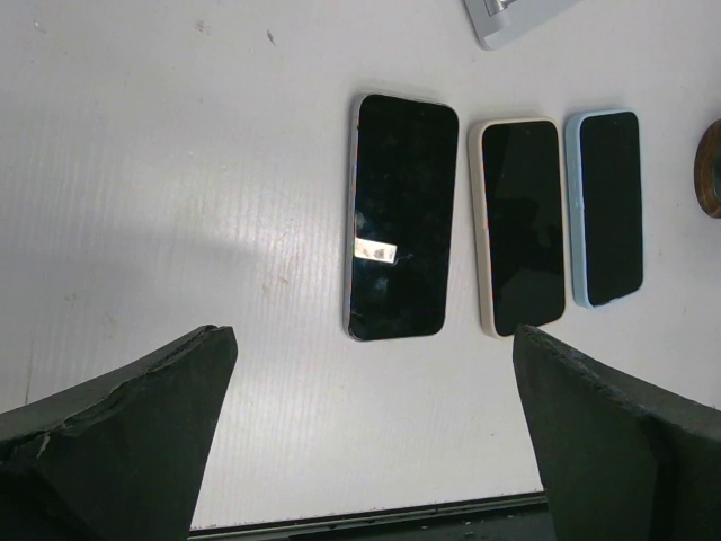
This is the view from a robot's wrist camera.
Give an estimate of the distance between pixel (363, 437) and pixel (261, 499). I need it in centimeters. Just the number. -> 7.0
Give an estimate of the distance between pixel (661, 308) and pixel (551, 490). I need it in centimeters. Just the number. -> 39.3
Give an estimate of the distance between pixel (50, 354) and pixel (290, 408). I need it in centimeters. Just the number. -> 12.4
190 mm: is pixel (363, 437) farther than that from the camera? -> yes
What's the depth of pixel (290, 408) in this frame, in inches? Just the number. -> 11.2
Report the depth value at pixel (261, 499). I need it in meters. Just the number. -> 0.283
